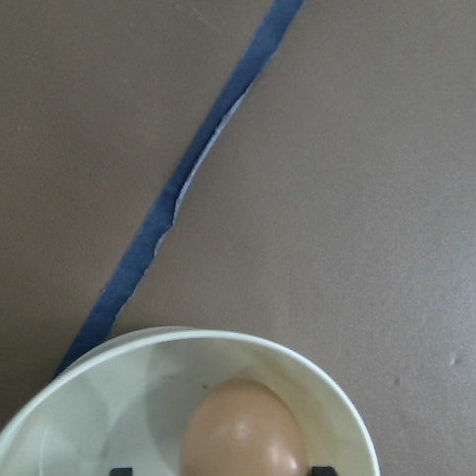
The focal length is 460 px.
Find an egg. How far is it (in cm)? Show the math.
Location: (243, 431)
Endpoints: (186, 427), (298, 427)
Span in pixels = 298 - 186 = 112 px
True span ≈ 4.0 cm
Distance from the camera = focal length * true span / span in pixels = 460 * 4.0 / 112 = 16.4 cm
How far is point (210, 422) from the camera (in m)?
0.163
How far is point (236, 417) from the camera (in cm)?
16.1
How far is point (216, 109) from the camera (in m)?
0.168
